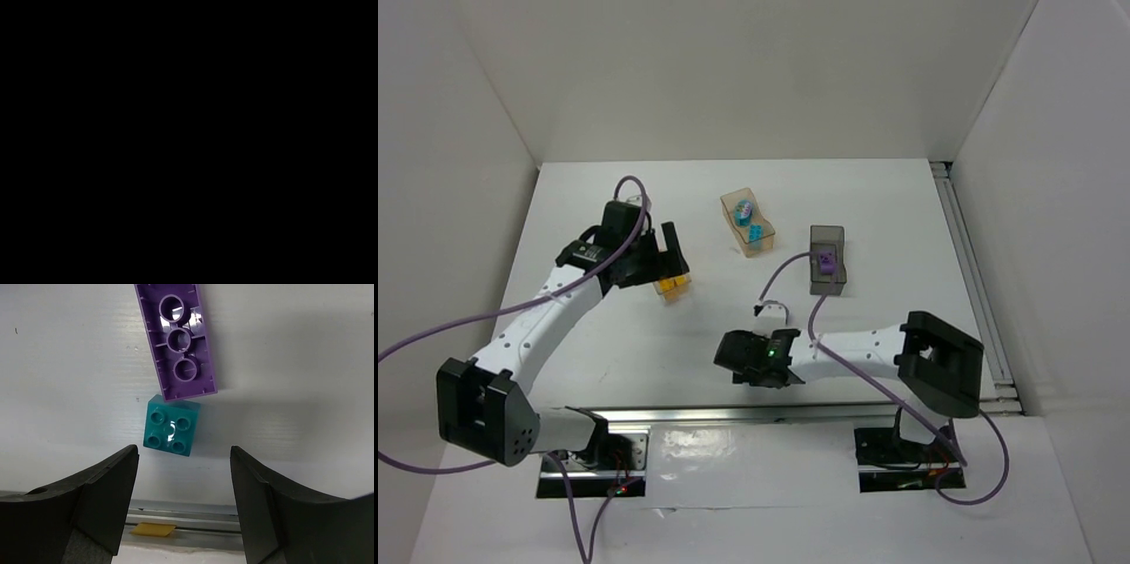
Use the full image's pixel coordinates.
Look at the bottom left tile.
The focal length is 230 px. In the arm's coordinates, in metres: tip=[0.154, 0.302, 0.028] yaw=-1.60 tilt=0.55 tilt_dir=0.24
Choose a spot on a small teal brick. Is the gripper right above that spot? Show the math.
Small teal brick: at (171, 425)
Going straight down, the gripper lands at: (183, 451)
Offset right in the picture ≈ -0.007 m
Offset up in the picture ≈ 0.019 m
Picture right, in the arm's axes = (cos(yaw), sin(yaw)) = (cos(-1.60), sin(-1.60)) = (-0.029, -1.000)
Picture up, in the arm's axes = (-sin(yaw), cos(yaw)) = (1.000, -0.029)
Move = offset right * picture right + offset up * picture up = -0.007 * (-0.029, -1.000) + 0.019 * (1.000, -0.029) = (0.019, 0.006) m
New position = tip + move = (0.154, 0.302) + (0.019, 0.006) = (0.173, 0.308) m
Length of the move = sqrt(0.019^2 + 0.006^2) = 0.01992 m
Lined up (within 0.02 m)? 0.01992 < 0.02, so yes
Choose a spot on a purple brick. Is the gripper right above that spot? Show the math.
Purple brick: at (178, 342)
Going straight down, the gripper lands at: (183, 451)
Offset right in the picture ≈ -0.001 m
Offset up in the picture ≈ 0.067 m
Picture right, in the arm's axes = (cos(yaw), sin(yaw)) = (cos(-1.60), sin(-1.60)) = (-0.029, -1.000)
Picture up, in the arm's axes = (-sin(yaw), cos(yaw)) = (1.000, -0.029)
Move = offset right * picture right + offset up * picture up = -0.001 * (-0.029, -1.000) + 0.067 * (1.000, -0.029) = (0.067, -0.001) m
New position = tip + move = (0.154, 0.302) + (0.067, -0.001) = (0.221, 0.301) m
Length of the move = sqrt(0.067^2 + (-0.001)^2) = 0.067 m
Lined up (within 0.02 m)? 0.067 >= 0.02, so no
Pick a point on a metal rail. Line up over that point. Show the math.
Metal rail: at (193, 520)
Going straight down, the gripper lands at: (183, 451)
Offset right in the picture ≈ 0.003 m
Offset up in the picture ≈ -0.075 m
Picture right, in the arm's axes = (cos(yaw), sin(yaw)) = (cos(-1.60), sin(-1.60)) = (-0.029, -1.000)
Picture up, in the arm's axes = (-sin(yaw), cos(yaw)) = (1.000, -0.029)
Move = offset right * picture right + offset up * picture up = 0.003 * (-0.029, -1.000) + (-0.075) * (1.000, -0.029) = (-0.075, -0.001) m
New position = tip + move = (0.154, 0.302) + (-0.075, -0.001) = (0.079, 0.301) m
Length of the move = sqrt((-0.075)^2 + (-0.001)^2) = 0.075 m
Lined up already (within 0.02 m)? 0.075 >= 0.02, so no
